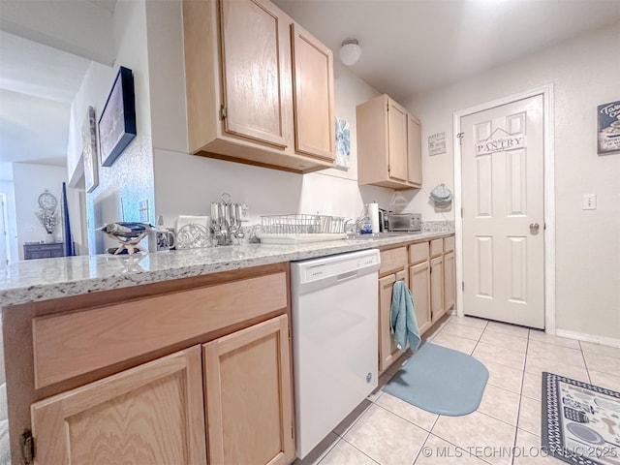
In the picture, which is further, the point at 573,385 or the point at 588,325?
the point at 588,325

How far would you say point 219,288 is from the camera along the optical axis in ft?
2.39

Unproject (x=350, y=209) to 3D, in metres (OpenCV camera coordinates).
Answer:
(0.38, -0.21, 2.32)

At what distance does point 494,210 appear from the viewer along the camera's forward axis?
92.7 inches

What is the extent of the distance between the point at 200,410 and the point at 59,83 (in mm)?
3339

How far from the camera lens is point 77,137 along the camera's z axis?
2809mm

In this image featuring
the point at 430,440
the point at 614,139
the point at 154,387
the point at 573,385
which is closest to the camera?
the point at 154,387

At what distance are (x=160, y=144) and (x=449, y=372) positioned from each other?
2.14 metres

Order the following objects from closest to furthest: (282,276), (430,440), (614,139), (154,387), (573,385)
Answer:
(154,387), (282,276), (430,440), (573,385), (614,139)

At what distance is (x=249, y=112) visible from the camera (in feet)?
3.96

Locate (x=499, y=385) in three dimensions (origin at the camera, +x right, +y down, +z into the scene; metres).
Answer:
(1.12, 0.90, 1.47)

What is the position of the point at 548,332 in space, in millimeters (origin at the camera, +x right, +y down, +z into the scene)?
(2034, 854, 2111)

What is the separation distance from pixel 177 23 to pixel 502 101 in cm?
265

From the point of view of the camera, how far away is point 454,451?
1060 millimetres

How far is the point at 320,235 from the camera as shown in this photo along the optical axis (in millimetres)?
1422

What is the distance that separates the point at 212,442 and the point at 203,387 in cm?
17

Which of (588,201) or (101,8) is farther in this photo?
(588,201)

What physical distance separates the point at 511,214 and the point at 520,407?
164cm

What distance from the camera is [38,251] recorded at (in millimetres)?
4523

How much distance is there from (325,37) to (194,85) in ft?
3.91

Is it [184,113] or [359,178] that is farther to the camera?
[359,178]

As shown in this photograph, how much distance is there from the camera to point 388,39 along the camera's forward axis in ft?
6.24

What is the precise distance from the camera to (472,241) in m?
2.49
